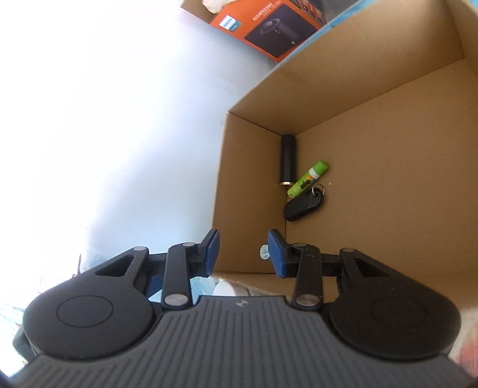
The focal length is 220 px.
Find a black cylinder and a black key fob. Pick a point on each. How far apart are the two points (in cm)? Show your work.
Black cylinder: at (287, 160), depth ≈ 31.4 cm
Black key fob: at (303, 205), depth ≈ 27.1 cm
Offset in the image plane ≈ 6.2 cm
Depth offset = 31.4 − 27.1 = 4.3 cm
Straight-line distance = √(offset in the image plane² + depth offset²) = √(6.2² + 4.3²) = 7.5 cm
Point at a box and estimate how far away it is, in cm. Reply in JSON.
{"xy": [388, 104], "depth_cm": 20.4}
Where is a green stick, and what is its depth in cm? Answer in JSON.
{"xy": [308, 178], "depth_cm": 27.5}
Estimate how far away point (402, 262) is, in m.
0.16
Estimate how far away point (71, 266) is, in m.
0.59
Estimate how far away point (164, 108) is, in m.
0.90
